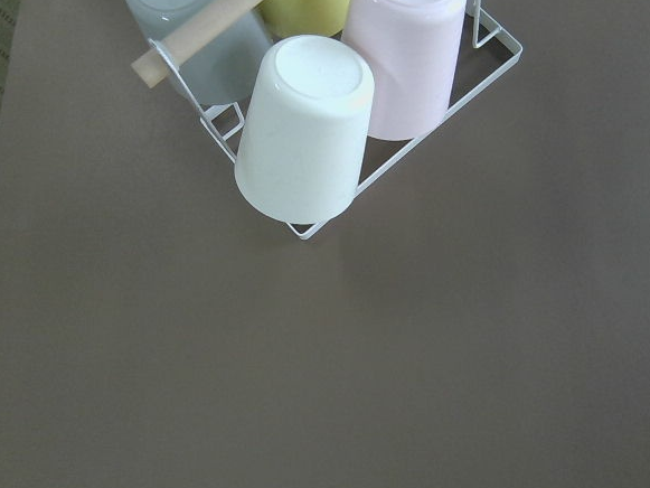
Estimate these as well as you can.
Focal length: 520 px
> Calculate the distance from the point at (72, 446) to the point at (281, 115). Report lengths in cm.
29.5 cm
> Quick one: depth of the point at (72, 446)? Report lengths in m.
0.379 m
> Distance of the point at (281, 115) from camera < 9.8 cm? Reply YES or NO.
NO
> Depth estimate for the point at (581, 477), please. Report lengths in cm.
35.2 cm
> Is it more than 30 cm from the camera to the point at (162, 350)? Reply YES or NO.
YES
